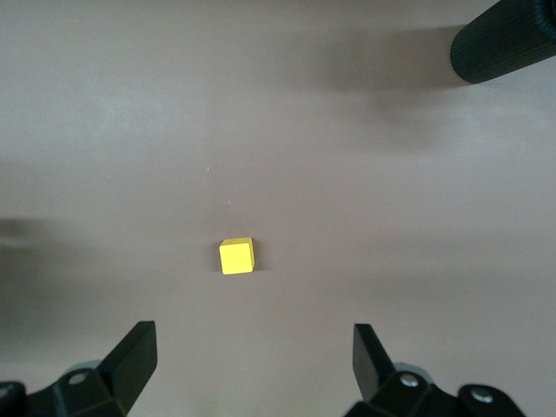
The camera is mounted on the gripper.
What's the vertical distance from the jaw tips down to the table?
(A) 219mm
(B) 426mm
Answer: (B) 426mm
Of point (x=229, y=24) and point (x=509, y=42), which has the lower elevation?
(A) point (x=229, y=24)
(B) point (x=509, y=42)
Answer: (A) point (x=229, y=24)
